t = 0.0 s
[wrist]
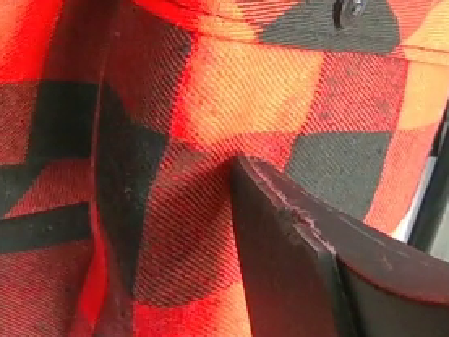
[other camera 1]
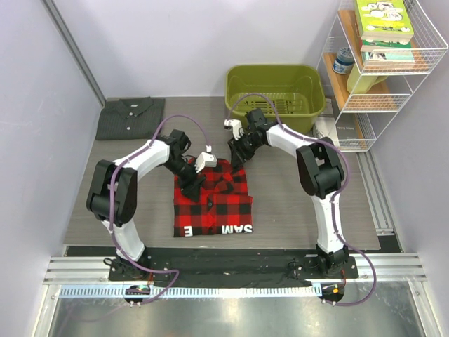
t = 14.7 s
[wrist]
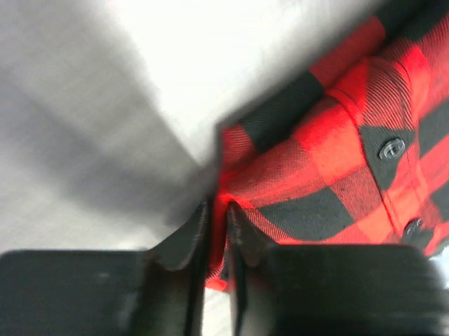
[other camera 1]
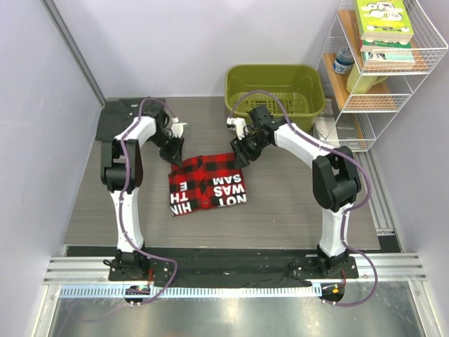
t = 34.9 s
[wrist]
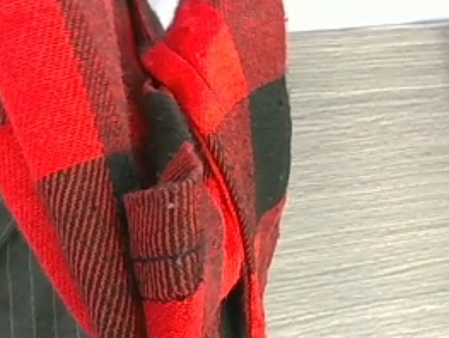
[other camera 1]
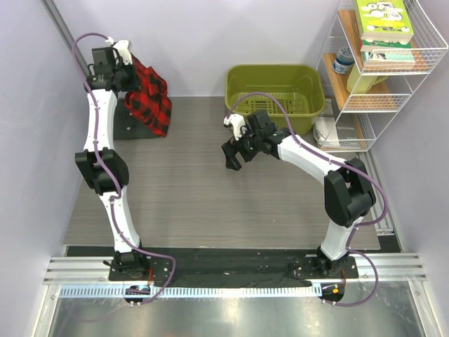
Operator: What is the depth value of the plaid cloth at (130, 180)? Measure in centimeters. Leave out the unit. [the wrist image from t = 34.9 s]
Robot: 10.0
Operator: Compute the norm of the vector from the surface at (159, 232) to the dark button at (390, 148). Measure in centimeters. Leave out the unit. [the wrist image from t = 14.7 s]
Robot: 12.0
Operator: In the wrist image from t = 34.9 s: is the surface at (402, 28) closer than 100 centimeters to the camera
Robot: Yes
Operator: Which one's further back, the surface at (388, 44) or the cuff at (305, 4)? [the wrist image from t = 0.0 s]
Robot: surface at (388, 44)
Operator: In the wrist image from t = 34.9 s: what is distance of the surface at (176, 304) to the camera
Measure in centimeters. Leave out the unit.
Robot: 9.8
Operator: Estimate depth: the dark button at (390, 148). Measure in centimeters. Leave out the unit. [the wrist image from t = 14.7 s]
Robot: 13.8
